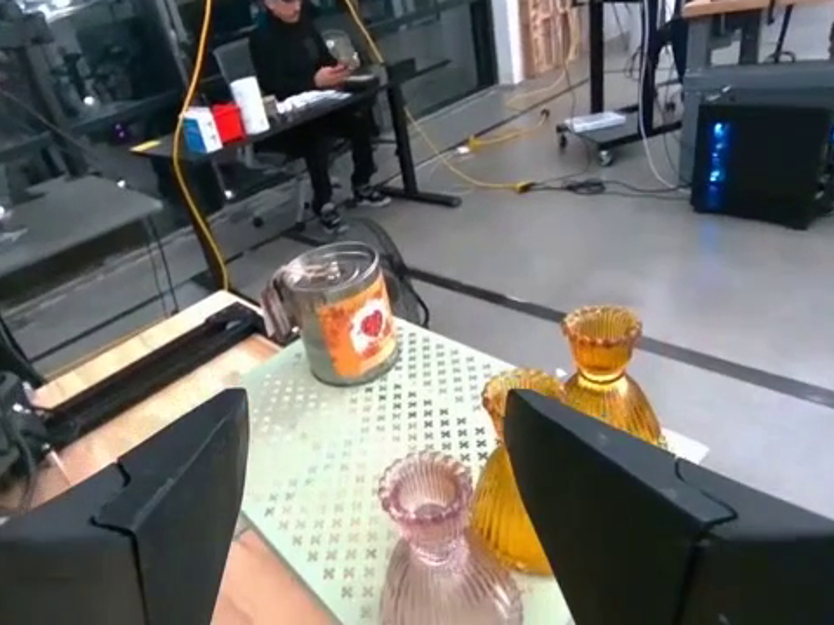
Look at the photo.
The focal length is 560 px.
### Does the orange label surpass 3 centimetres in width?
yep

